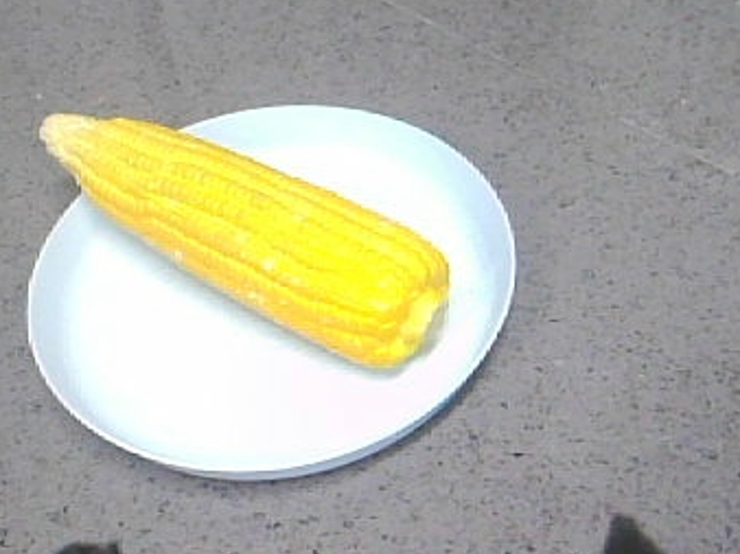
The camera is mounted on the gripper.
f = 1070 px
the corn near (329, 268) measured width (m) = 0.046
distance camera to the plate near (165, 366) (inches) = 15.7
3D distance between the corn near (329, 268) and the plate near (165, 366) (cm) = 7.9
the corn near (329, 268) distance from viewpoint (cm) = 36.2
